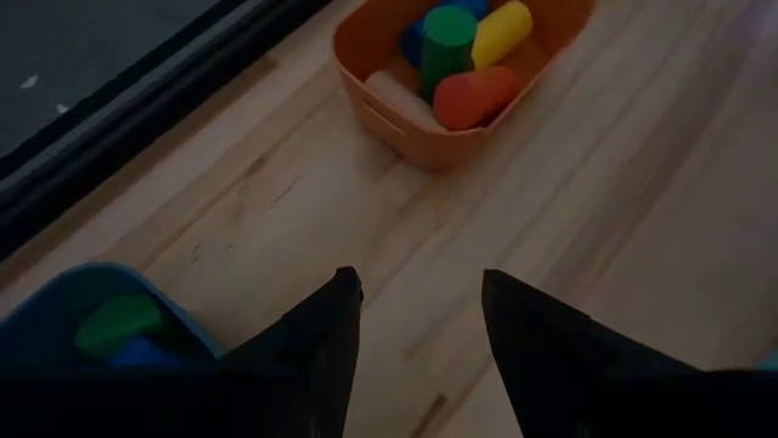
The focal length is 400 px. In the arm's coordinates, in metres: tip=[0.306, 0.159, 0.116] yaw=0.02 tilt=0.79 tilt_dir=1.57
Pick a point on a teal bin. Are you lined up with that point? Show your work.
Teal bin: pixel (39, 329)
Spot straight below the gripper: (407, 349)
Offset right in the picture ≈ -0.164 m
Offset up in the picture ≈ 0.002 m
Picture right, in the arm's axes = (cos(yaw), sin(yaw)) = (cos(0.02), sin(0.02)) = (1.000, 0.020)
Picture up, in the arm's axes = (-sin(yaw), cos(yaw)) = (-0.020, 1.000)
Move = offset right · picture right + offset up · picture up = -0.164 · (1.000, 0.020) + 0.002 · (-0.020, 1.000) = (-0.164, -0.001) m
Goal = tip + move = (0.306, 0.159) + (-0.164, -0.001) = (0.142, 0.158) m
Length of the move = √((-0.164)² + (-0.001)²) = 0.164 m
Lined up (within 0.02 m)? 0.164 ≥ 0.02, so no
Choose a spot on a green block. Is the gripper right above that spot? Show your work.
Green block: pixel (128, 316)
Spot straight below the gripper: (407, 349)
Offset right in the picture ≈ -0.134 m
Offset up in the picture ≈ 0.010 m
Picture right, in the arm's axes = (cos(yaw), sin(yaw)) = (cos(0.02), sin(0.02)) = (1.000, 0.020)
Picture up, in the arm's axes = (-sin(yaw), cos(yaw)) = (-0.020, 1.000)
Move = offset right · picture right + offset up · picture up = -0.134 · (1.000, 0.020) + 0.010 · (-0.020, 1.000) = (-0.134, 0.007) m
Goal = tip + move = (0.306, 0.159) + (-0.134, 0.007) = (0.172, 0.166) m
Length of the move = √((-0.134)² + 0.007²) = 0.134 m
Lined up (within 0.02 m)? 0.134 ≥ 0.02, so no
